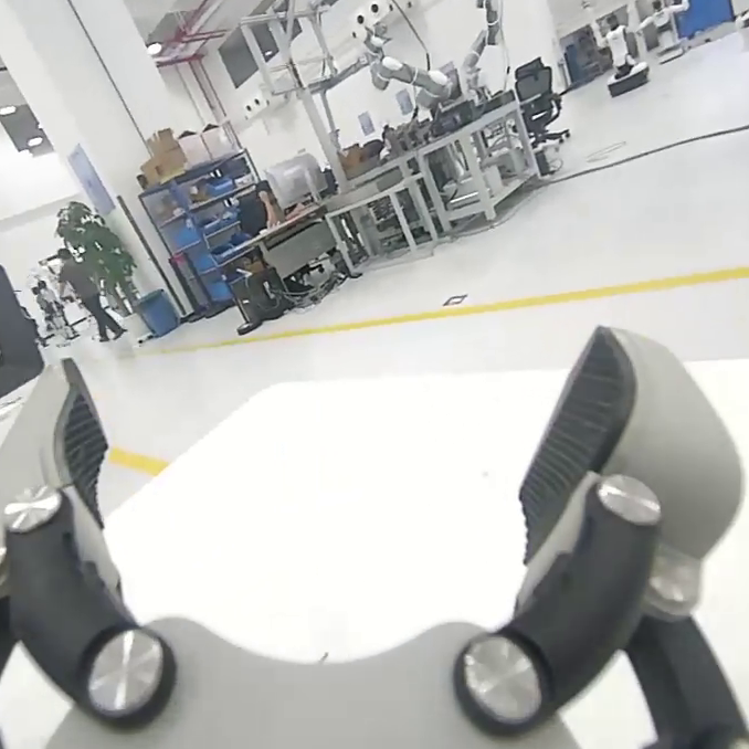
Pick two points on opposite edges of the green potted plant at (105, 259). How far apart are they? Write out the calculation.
Actual size ≈ 133.5 cm
Opposite edges: (63, 207), (136, 296)
Size in pixels = √((136 − 63)² + (296 − 207)²) = 115 px
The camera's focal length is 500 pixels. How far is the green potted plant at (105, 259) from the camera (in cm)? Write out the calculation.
Distance = focal length × actual size / size in pixels = 500 × 133.5 / 115 = 580.4 cm
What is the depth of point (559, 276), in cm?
252.1
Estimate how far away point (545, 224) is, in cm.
342.2
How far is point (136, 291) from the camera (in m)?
6.168
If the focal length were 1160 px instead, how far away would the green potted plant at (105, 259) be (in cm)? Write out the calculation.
Distance = focal length × actual size / size in pixels = 1160 × 133.5 / 115 = 1346.6 cm
